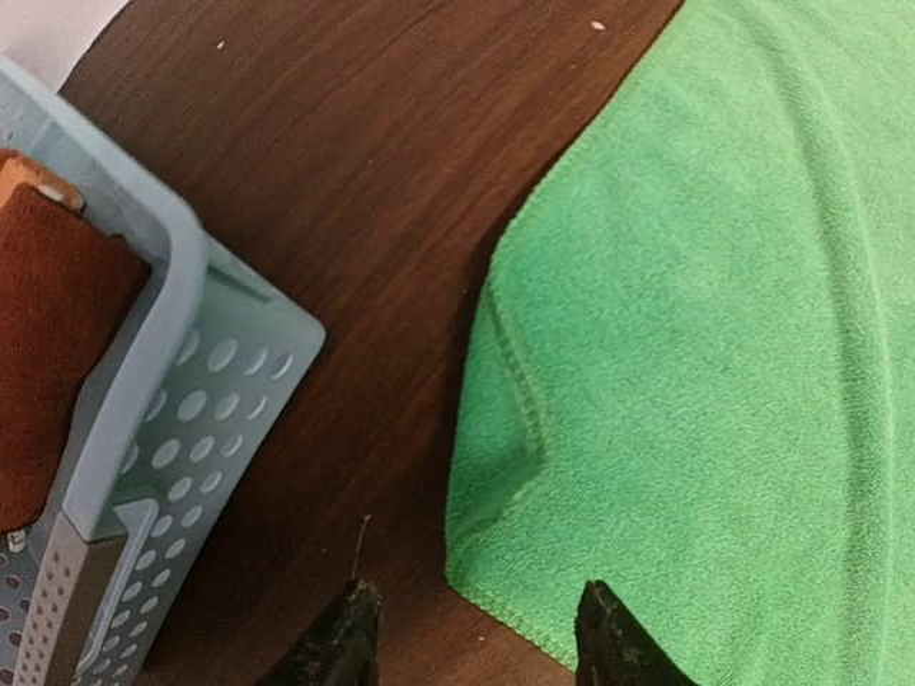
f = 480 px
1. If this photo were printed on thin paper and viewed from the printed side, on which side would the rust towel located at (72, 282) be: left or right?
Left
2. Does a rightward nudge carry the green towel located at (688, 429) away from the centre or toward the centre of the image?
Away from the centre
